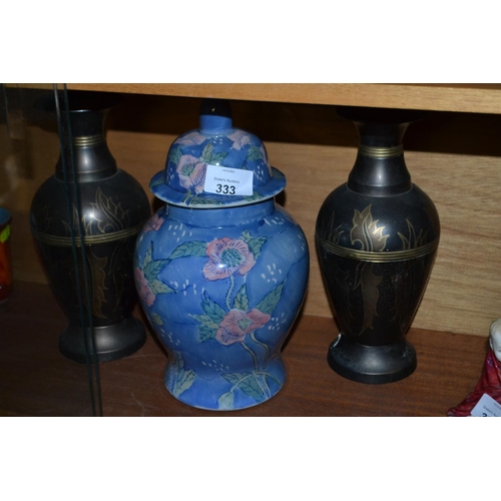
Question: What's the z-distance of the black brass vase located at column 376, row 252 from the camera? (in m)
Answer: 1.160 m

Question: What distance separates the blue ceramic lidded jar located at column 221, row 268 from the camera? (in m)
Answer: 1.127 m

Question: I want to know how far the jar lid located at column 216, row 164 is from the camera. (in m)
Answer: 1.135 m

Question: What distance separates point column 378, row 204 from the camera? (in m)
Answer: 1.164 m

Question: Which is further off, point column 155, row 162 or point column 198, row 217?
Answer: point column 155, row 162

